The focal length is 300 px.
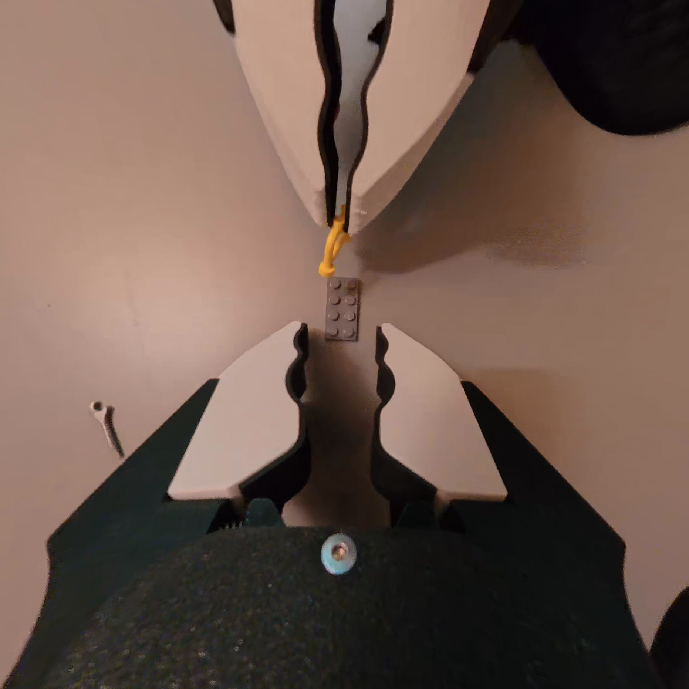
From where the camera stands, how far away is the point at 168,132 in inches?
6.17

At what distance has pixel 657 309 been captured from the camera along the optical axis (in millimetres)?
162

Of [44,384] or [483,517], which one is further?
[44,384]

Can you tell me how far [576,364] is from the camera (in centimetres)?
15.8

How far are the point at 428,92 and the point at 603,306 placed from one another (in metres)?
0.150

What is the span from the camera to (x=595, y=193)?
0.165 m

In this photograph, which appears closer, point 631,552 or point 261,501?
point 261,501

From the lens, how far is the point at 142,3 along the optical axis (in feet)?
0.527

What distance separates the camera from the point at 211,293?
0.152 meters

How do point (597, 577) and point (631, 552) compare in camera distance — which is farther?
point (631, 552)

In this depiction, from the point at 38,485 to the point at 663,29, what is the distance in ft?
1.245

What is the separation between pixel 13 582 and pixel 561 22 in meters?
0.386

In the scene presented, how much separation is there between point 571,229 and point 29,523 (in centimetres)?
31.0

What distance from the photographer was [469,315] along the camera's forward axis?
15.7cm

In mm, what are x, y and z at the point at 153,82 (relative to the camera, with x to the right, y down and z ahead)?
(-100, -137, 158)

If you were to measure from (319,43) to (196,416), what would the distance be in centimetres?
10.0

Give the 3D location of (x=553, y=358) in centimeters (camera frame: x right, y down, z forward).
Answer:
(11.1, 0.8, 15.8)

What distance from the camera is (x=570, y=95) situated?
16.6 cm

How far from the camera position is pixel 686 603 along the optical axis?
14.6cm

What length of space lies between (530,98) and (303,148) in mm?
158

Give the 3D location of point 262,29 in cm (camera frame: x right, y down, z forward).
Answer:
(-2.1, -7.8, 7.6)
